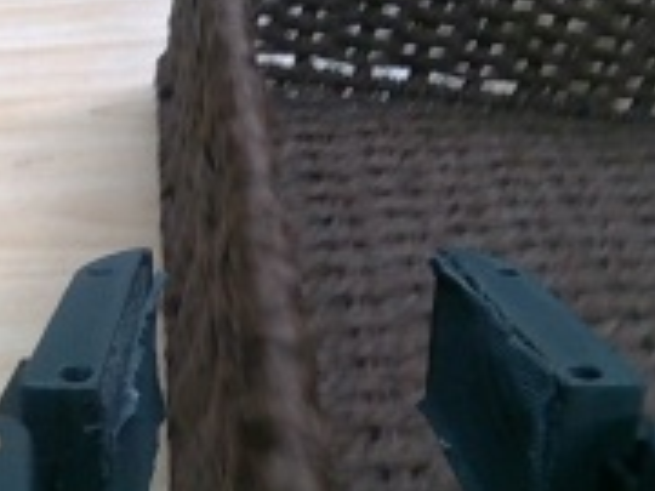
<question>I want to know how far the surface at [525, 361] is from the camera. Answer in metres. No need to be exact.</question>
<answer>That's 0.08 m.</answer>
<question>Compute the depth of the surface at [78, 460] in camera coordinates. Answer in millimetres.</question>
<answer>The camera is 71 mm from the surface at [78, 460].</answer>
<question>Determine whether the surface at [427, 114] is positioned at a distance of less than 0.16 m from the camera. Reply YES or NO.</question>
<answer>NO.</answer>
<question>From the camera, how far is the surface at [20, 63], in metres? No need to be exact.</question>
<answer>Somewhere near 0.31 m.</answer>
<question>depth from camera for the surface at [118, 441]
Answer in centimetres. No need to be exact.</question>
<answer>8 cm or so.</answer>
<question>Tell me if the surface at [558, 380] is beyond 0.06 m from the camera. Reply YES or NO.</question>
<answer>YES.</answer>
